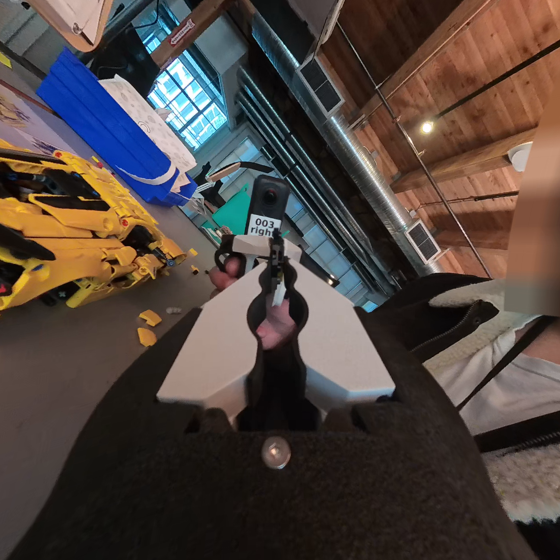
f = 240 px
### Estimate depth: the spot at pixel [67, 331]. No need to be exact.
16 cm.

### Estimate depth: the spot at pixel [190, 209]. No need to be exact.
104 cm.

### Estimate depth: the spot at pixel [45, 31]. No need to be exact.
308 cm.

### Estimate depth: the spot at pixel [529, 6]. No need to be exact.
181 cm.

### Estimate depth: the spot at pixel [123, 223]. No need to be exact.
19 cm.

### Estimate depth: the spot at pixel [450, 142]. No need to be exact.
311 cm.

